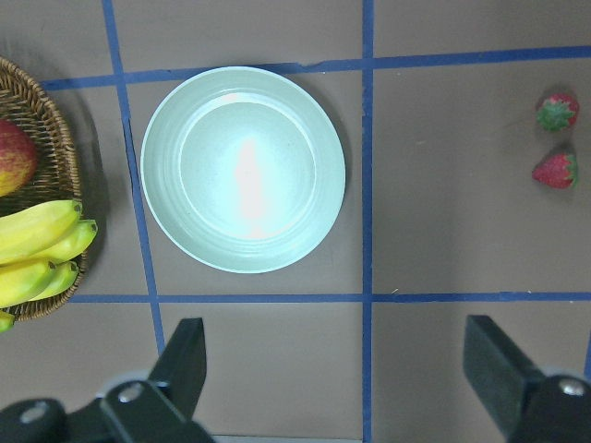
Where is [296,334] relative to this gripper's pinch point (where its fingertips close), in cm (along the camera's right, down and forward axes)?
(-1.8, 8.9, 32.4)

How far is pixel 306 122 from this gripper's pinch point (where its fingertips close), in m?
0.28

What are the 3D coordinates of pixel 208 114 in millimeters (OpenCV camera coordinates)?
(-90, -101, 412)

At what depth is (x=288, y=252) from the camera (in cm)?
43.4

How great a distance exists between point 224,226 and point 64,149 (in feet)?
0.56

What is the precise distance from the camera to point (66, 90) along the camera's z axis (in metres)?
0.43

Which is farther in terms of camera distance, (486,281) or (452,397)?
(452,397)

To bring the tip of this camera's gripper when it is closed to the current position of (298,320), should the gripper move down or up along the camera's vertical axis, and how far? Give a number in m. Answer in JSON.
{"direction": "down", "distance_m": 0.072}

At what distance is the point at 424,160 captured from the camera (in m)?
0.41

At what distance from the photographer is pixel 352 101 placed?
40.5 centimetres

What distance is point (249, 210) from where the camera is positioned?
43.8 cm

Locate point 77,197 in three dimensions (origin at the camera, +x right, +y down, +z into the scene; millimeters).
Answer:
(-220, -22, 421)

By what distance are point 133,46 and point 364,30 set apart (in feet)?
0.71

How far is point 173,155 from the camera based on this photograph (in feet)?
1.39

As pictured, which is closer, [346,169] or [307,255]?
[346,169]

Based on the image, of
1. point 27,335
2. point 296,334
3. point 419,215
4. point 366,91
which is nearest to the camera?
point 366,91

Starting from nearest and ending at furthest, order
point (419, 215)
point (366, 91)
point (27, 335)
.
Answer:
point (366, 91)
point (419, 215)
point (27, 335)

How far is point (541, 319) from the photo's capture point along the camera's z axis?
452 mm

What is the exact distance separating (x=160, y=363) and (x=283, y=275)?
13.81 inches

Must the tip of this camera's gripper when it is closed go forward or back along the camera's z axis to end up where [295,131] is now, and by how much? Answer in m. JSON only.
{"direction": "forward", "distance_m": 0.251}

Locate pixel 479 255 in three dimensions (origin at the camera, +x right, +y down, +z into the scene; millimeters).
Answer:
(179, 35, 438)

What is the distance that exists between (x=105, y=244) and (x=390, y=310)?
1.039 ft

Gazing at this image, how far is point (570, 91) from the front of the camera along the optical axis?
0.39 meters

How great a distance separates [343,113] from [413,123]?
0.215 feet

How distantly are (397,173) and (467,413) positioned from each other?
0.965 feet

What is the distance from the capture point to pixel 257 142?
419 millimetres
